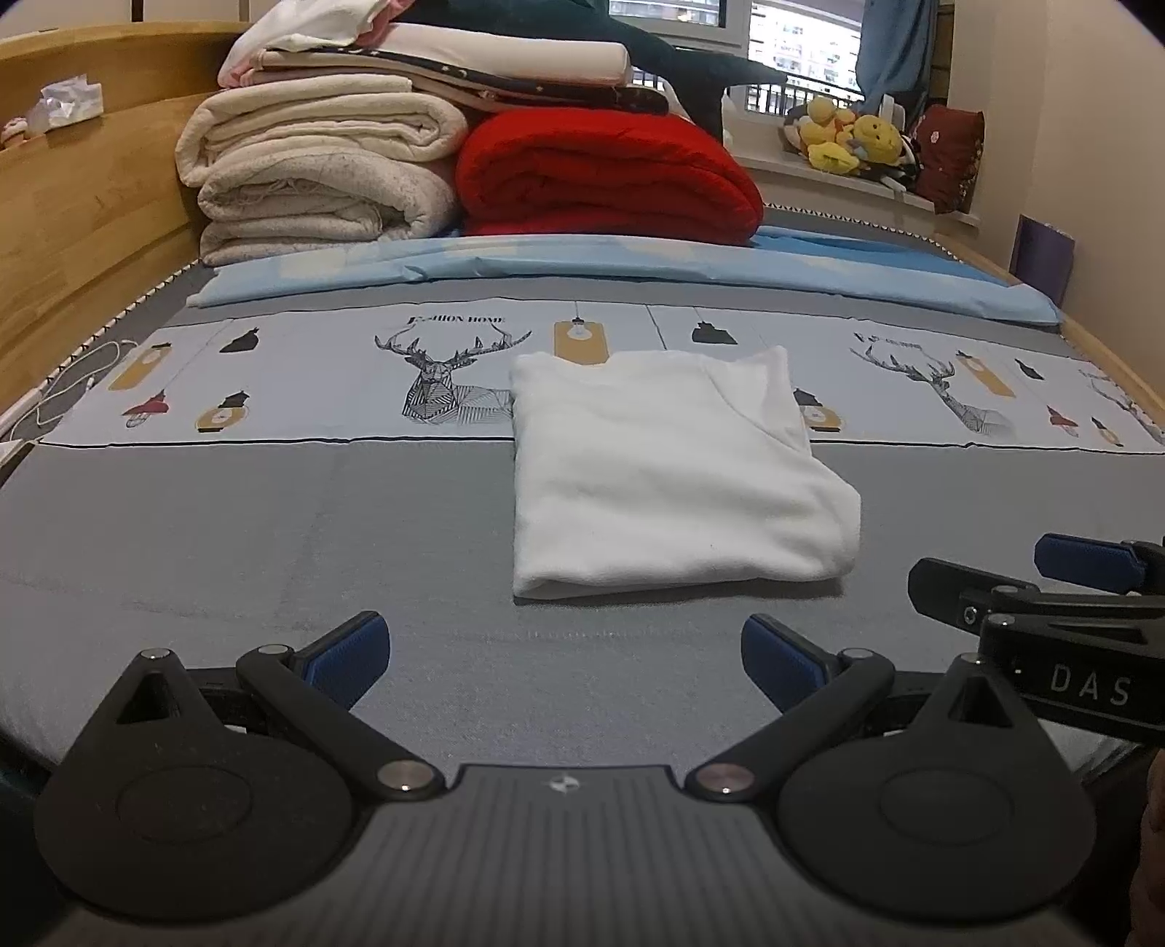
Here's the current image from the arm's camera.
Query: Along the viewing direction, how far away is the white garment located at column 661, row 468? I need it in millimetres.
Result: Around 370 millimetres.
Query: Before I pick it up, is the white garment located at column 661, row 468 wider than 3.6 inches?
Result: yep
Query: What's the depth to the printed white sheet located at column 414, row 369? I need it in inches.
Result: Roughly 22.5 inches from the viewpoint.
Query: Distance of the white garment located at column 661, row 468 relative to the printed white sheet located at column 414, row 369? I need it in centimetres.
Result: I get 32.9 centimetres.
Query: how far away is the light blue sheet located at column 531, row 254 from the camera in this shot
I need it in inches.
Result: About 32.5 inches.
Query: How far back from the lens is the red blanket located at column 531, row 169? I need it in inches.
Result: 33.6 inches from the camera.
